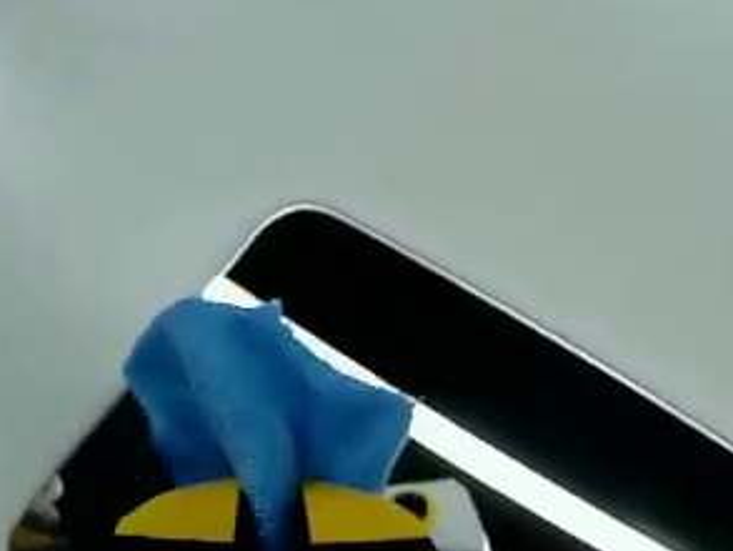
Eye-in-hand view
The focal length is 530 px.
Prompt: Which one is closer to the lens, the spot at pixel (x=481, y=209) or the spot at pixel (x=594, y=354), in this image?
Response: The spot at pixel (x=594, y=354) is closer.

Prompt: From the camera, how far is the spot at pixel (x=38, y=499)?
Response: Its depth is about 13.0cm.

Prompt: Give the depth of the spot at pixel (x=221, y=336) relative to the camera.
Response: It's 12.1cm away.

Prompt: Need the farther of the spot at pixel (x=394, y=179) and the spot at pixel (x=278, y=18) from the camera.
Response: That's the spot at pixel (x=278, y=18).

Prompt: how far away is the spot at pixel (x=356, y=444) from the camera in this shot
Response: Looks like 11.9cm.

